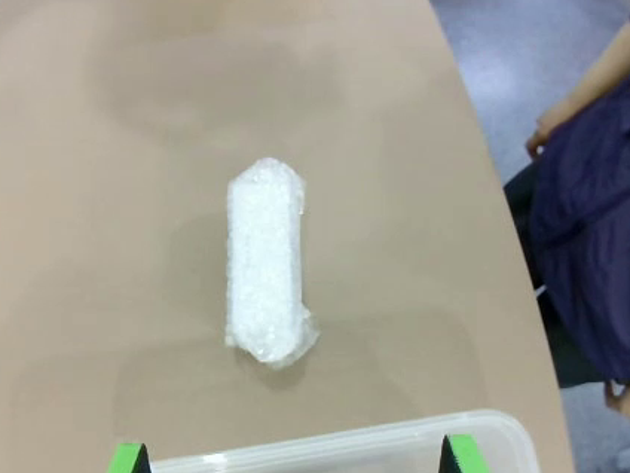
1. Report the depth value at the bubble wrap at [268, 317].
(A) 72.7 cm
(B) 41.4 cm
B
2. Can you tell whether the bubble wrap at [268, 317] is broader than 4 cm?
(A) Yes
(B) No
A
